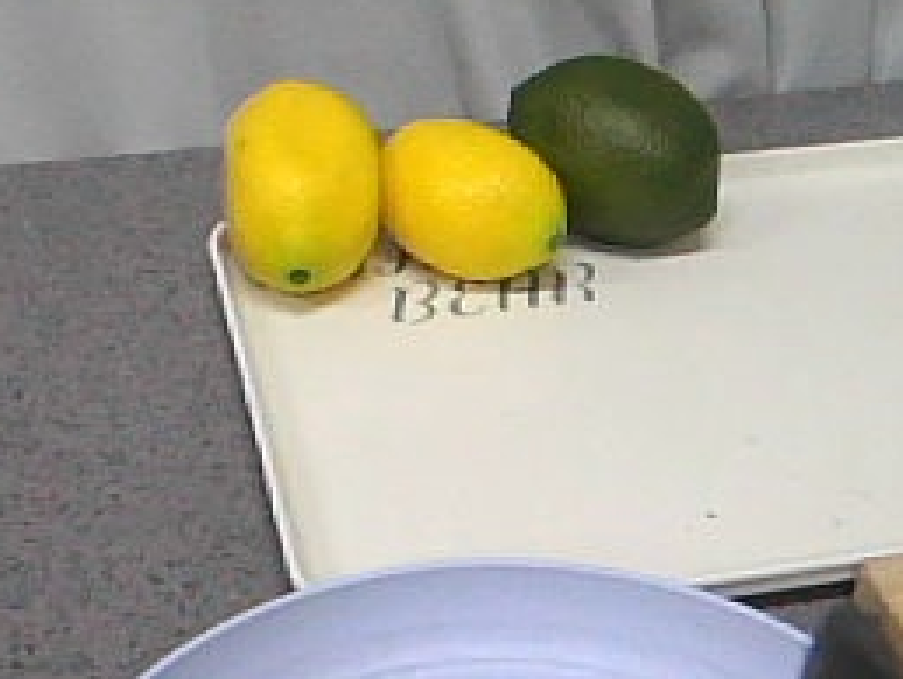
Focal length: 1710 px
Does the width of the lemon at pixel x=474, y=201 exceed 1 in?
yep
